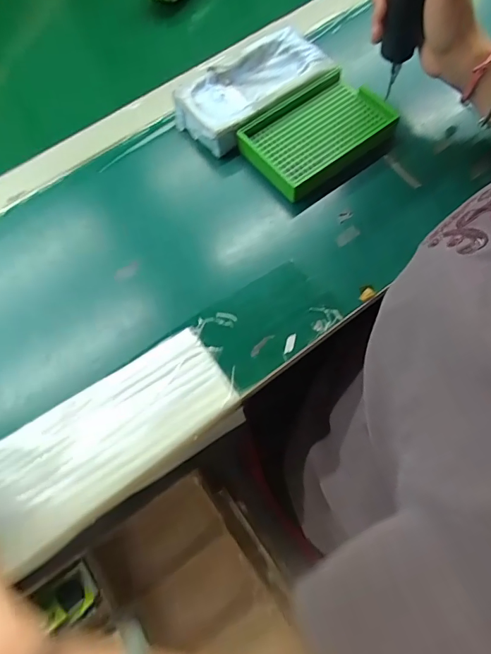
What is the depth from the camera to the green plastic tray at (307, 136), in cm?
42.7
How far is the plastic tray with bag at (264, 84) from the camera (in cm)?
44.5
